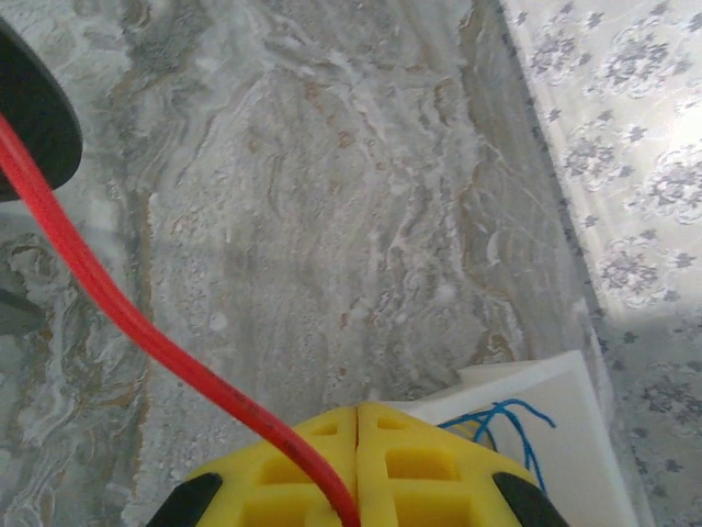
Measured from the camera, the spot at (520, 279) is 375 mm away.
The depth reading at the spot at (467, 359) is 327 mm.
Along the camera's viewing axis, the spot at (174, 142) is 269 mm out.
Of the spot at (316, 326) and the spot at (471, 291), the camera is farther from the spot at (471, 291).
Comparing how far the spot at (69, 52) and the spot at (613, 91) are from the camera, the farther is the spot at (613, 91).
